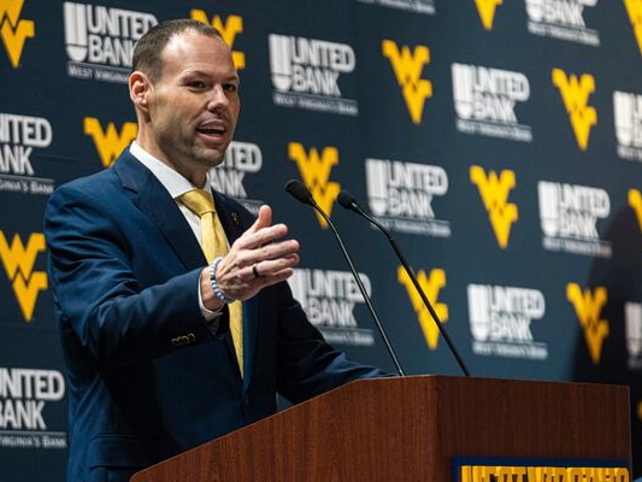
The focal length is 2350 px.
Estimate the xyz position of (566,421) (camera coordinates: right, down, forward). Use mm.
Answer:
(496, 364, 4752)

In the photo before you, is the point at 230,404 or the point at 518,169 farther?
the point at 518,169

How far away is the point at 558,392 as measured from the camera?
15.5 feet

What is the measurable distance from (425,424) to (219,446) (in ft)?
1.73

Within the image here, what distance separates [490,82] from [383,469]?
6810 mm

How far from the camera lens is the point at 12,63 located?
329 inches

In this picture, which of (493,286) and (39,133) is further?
(493,286)

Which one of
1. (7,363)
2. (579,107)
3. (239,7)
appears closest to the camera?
(7,363)

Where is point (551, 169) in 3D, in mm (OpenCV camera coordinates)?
(1107, -345, 11317)

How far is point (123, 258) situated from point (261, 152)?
3.96m

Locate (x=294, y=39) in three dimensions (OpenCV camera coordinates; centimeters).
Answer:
(-11, -84, 984)

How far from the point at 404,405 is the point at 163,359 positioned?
136 centimetres

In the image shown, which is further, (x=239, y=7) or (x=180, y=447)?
(x=239, y=7)

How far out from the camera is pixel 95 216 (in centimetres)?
564

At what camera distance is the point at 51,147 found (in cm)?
837

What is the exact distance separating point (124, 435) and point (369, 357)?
4452mm

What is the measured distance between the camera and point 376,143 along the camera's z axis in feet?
33.4

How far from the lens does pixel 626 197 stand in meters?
11.8

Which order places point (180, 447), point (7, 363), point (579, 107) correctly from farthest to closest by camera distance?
point (579, 107), point (7, 363), point (180, 447)

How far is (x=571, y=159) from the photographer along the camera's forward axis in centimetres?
1148

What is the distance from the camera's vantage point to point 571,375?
436 inches

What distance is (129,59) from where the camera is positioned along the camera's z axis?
8.79 metres

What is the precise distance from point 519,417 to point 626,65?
305 inches
